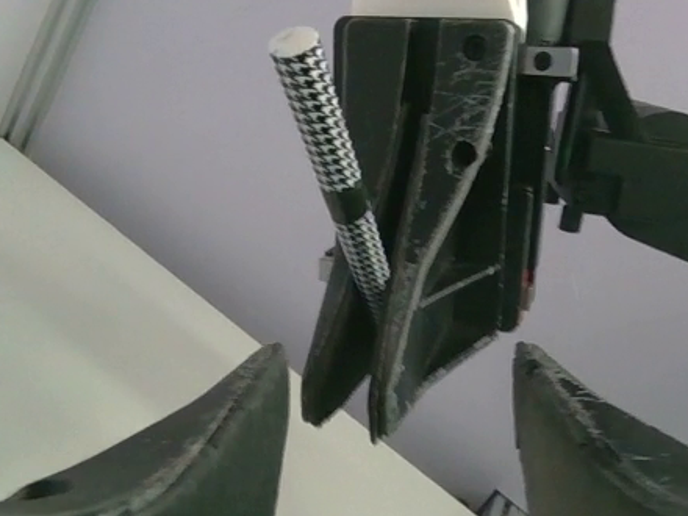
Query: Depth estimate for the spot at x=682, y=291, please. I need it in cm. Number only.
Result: 63.6
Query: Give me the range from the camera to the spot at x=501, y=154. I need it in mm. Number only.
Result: 208
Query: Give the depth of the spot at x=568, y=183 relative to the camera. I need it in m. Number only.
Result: 0.282
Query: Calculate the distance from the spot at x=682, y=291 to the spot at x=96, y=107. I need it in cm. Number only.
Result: 69.6
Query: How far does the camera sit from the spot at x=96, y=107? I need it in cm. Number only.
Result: 84.0
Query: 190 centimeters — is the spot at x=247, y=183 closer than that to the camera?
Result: yes
